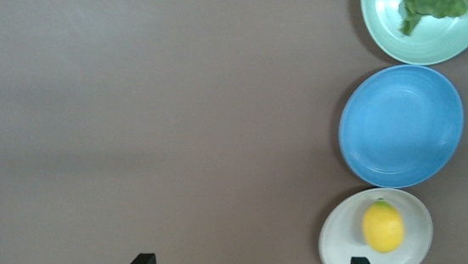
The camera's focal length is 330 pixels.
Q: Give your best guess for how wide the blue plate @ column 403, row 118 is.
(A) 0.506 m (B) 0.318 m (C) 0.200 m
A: (C) 0.200 m
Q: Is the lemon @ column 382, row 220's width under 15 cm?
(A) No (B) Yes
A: (B) Yes
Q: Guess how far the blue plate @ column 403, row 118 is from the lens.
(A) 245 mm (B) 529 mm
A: (B) 529 mm
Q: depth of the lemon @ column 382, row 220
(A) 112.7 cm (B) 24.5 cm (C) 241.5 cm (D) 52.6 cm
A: (D) 52.6 cm
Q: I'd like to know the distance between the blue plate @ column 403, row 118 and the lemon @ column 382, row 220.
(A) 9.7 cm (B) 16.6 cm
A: (B) 16.6 cm
